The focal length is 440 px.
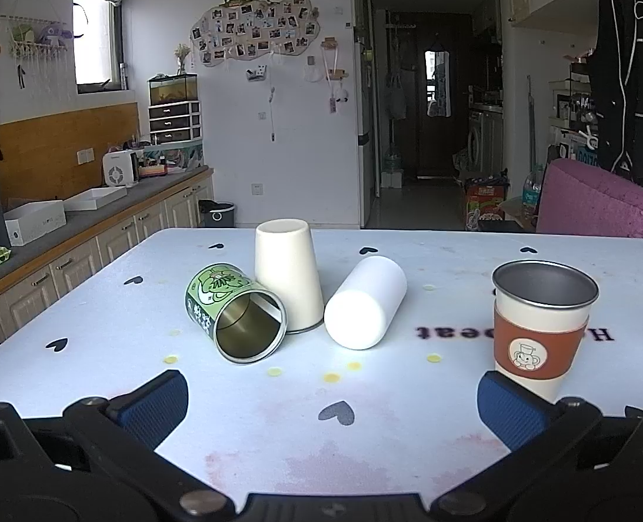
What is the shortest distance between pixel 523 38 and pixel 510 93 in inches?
15.14

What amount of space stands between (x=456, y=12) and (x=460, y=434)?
15.254 feet

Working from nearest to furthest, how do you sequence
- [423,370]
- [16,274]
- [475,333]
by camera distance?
[423,370] < [475,333] < [16,274]

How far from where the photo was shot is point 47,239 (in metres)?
1.553

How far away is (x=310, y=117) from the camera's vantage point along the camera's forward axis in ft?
9.025

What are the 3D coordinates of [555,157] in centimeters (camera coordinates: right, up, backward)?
(118.3, 53.2, -197.0)

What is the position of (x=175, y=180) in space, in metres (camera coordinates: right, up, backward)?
(-0.878, 0.483, -2.514)

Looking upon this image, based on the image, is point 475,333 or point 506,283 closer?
point 506,283

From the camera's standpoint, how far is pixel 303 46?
8.481 feet

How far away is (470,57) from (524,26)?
6.858 ft

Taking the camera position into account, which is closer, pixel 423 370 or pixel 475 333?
pixel 423 370

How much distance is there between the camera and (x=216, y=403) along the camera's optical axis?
0.343 m

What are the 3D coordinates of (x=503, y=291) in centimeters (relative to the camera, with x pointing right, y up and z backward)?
(12.5, -2.1, -28.4)

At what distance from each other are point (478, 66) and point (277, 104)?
2.540 metres

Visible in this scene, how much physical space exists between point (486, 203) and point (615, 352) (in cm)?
260.6

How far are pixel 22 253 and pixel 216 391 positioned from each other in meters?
1.500

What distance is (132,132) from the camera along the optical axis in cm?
283.1

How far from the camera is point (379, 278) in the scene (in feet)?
1.382

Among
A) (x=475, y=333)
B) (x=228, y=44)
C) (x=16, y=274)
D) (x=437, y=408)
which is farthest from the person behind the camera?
(x=228, y=44)

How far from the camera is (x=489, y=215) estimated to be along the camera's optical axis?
275.5 cm

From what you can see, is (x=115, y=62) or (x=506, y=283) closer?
(x=506, y=283)

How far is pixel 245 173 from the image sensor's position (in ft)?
9.686

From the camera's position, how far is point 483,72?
408.4 centimetres
